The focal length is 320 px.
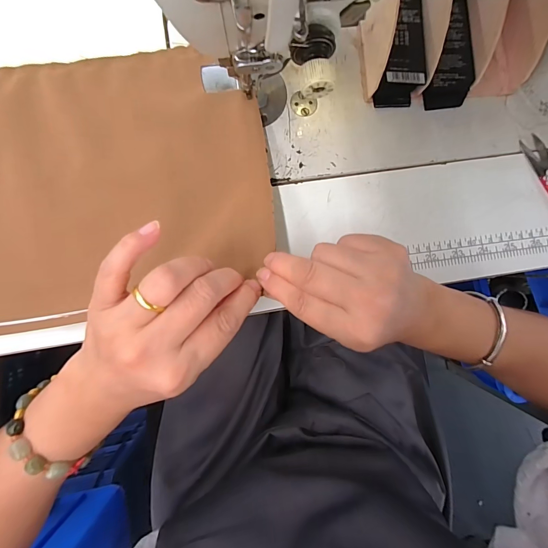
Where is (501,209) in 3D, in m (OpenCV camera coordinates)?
(0.216, -0.062, 0.293)

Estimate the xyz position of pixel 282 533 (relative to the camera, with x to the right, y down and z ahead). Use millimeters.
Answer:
(7, 194, 265)

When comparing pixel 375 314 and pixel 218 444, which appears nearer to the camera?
pixel 375 314

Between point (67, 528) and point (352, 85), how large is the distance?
0.722 m

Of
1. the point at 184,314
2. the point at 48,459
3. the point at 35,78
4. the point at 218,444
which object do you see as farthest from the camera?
the point at 218,444

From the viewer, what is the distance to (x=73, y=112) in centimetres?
27.6

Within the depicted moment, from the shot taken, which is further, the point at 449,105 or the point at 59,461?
the point at 449,105

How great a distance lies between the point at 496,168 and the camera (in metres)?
0.291

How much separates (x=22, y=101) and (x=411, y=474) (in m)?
0.554

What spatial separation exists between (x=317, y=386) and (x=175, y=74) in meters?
0.394

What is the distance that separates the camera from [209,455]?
1.251 feet

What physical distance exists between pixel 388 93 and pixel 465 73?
6.7 cm

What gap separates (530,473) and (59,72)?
51.7cm

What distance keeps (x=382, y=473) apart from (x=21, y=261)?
405 millimetres

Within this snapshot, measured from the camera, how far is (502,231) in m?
0.292

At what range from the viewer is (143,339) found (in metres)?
0.185

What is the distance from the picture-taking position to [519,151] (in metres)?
0.290

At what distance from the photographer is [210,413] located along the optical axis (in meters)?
0.386

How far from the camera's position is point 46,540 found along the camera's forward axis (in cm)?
52.3

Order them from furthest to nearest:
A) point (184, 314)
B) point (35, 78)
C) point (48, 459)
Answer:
point (35, 78)
point (48, 459)
point (184, 314)

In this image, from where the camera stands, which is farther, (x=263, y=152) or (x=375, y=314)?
(x=263, y=152)

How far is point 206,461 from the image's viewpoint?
38.1 cm

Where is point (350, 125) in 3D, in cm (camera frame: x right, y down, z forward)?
(7.2, -14.0, 28.7)
